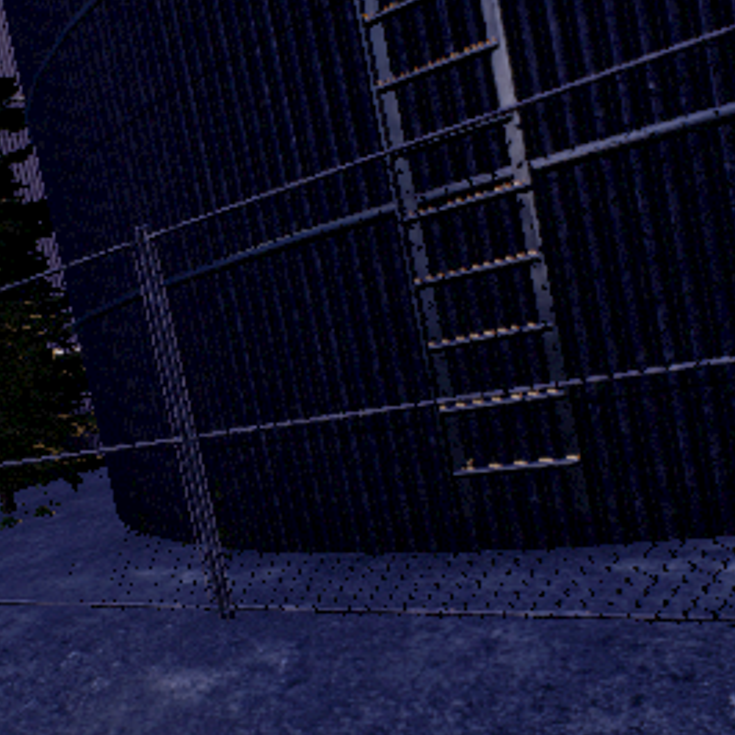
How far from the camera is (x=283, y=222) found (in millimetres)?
8202

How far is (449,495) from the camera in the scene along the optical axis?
7.80 m

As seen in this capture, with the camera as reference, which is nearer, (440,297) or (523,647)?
(523,647)

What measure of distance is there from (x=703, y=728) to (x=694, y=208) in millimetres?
3817

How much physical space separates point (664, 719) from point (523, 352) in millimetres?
3392

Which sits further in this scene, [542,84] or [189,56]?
[189,56]

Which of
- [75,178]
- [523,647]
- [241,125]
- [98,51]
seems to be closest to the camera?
[523,647]

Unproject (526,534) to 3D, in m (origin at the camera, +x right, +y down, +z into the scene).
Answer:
(1.20, 1.39, 7.55)

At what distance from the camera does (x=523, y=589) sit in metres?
6.55

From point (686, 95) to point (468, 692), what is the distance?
4388 millimetres

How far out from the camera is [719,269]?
6972 mm

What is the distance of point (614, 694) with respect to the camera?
4.80 m

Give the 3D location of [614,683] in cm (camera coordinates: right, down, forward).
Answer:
(123, 167, 490)

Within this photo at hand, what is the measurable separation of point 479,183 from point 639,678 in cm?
391

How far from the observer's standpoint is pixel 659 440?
7.19 m

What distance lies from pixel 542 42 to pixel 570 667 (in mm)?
4488

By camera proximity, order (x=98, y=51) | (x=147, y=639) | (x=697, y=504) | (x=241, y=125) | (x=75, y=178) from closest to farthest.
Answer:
(x=147, y=639) → (x=697, y=504) → (x=241, y=125) → (x=98, y=51) → (x=75, y=178)

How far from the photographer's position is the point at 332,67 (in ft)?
25.5

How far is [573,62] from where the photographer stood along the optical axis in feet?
23.3

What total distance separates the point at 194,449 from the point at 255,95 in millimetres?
3390

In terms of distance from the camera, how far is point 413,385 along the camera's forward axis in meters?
7.81

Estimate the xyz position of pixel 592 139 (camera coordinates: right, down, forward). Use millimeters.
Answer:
(1519, -1614, 7114)

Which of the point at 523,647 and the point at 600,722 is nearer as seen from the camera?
the point at 600,722
